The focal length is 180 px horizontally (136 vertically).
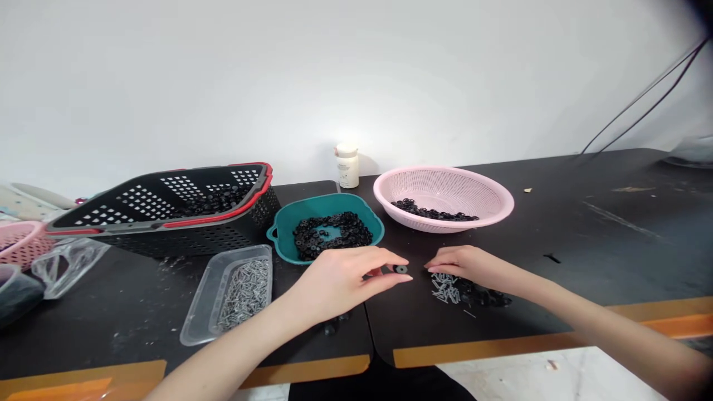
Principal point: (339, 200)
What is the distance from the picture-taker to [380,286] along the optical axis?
0.18m

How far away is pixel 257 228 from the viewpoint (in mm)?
373

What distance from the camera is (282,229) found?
39.3 centimetres

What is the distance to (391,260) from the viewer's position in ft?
0.58

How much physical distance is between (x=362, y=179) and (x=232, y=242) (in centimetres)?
44.3

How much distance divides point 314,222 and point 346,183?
0.685 feet

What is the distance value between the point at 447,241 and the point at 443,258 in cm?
12.8

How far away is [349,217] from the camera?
1.477 feet

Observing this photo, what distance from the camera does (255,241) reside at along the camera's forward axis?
1.258ft

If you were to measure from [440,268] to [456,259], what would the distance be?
0.04 meters

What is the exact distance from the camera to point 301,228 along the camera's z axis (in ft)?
1.47

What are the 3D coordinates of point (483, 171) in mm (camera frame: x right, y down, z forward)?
(548, -148, 676)

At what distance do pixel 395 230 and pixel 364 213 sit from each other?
0.307 feet

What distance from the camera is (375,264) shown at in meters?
0.17

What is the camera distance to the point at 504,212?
341 mm

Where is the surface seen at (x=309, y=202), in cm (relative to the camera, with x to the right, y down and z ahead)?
(-7.4, 0.6, 45.3)

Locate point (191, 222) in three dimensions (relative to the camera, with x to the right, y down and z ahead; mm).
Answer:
(-231, 45, 279)
